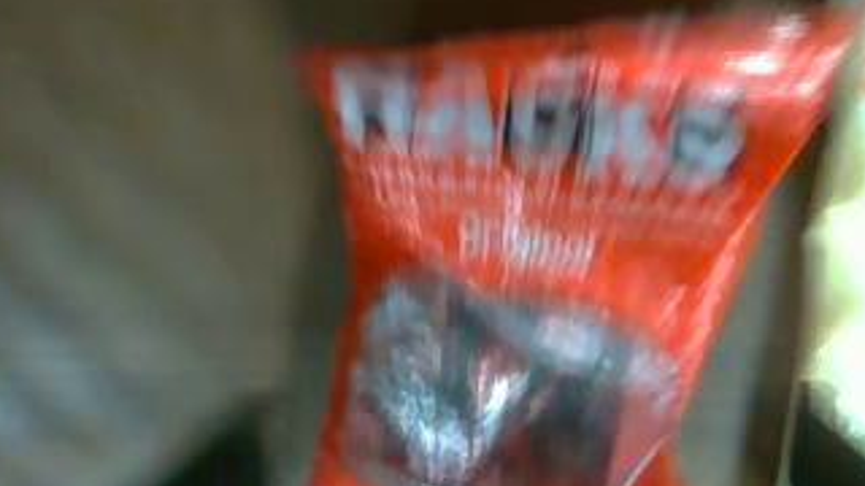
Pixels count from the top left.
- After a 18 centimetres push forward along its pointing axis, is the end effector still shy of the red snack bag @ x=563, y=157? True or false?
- False
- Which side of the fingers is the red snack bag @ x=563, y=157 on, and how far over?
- Right 0.7 centimetres
